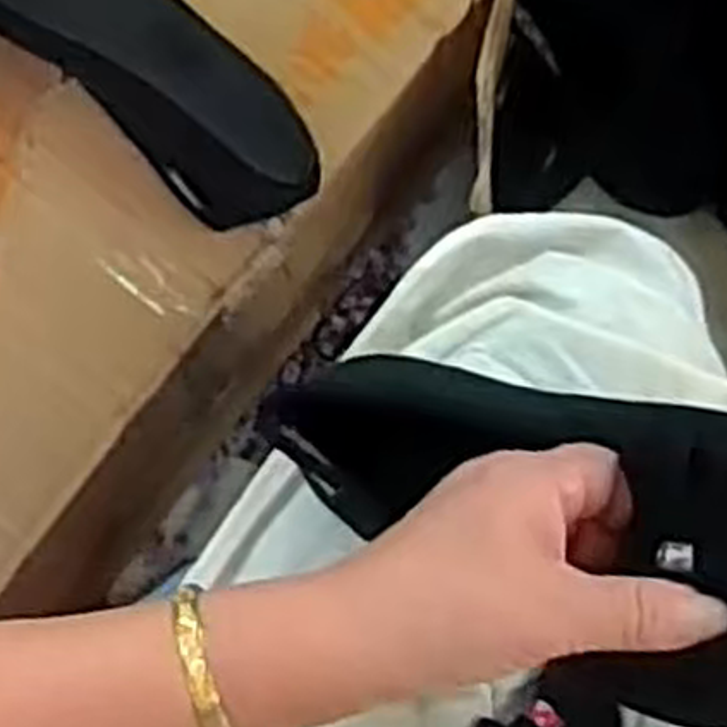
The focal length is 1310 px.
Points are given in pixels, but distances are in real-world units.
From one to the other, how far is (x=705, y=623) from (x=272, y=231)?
40.4 centimetres

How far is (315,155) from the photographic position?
72.9 cm

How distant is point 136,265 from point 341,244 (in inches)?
7.35

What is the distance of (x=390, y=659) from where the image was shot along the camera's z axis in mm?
396

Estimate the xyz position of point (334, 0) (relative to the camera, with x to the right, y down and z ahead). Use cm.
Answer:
(-1.8, -19.8, 76.0)

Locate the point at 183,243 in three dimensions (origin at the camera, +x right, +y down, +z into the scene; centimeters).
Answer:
(-10.3, -6.7, 75.2)

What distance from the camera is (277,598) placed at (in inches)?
15.87

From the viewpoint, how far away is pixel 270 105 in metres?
0.73

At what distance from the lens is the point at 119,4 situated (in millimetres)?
721

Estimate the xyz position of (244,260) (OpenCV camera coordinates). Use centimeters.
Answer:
(-6.8, -5.7, 75.7)

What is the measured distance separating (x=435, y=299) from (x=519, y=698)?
184mm

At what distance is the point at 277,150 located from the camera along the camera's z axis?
0.72 m

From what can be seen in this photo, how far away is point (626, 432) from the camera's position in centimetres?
45.0

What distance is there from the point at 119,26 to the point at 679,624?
18.02 inches

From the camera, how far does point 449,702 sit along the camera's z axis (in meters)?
0.57

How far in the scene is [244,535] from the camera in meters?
0.59

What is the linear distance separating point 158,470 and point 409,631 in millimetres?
512
